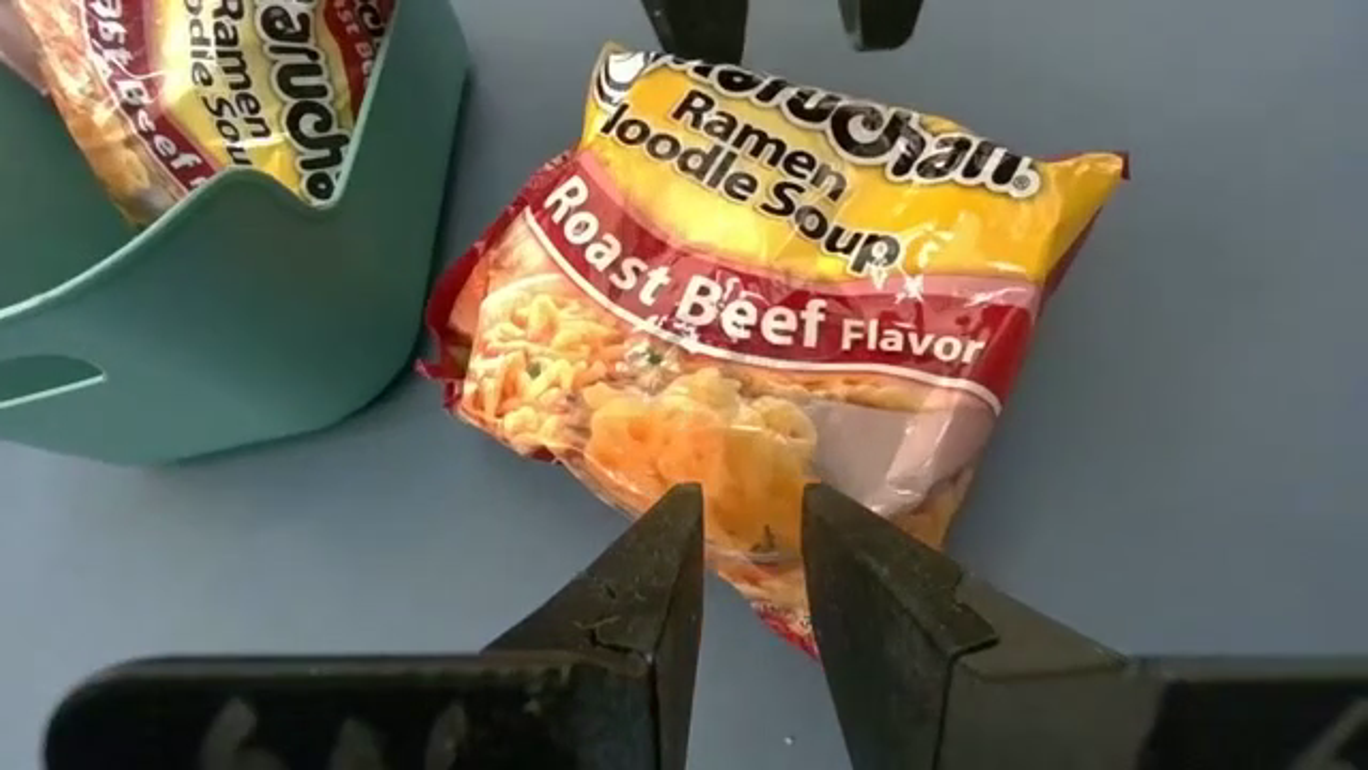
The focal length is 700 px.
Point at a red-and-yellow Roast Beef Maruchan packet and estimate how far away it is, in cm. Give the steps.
Pixel: (734, 317)
Opposite edges: (529, 186), (997, 416)
Span in pixels = √((997 - 529)² + (416 - 186)²) = 521 px
Real span ≈ 9.9 cm
Distance from the camera = focal length × real span / span in pixels = 700 × 9.9 / 521 = 13.3 cm
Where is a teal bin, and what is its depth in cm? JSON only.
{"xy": [206, 332], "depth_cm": 14.7}
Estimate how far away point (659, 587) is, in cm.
7.0
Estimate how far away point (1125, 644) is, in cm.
11.9
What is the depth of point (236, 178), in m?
0.131
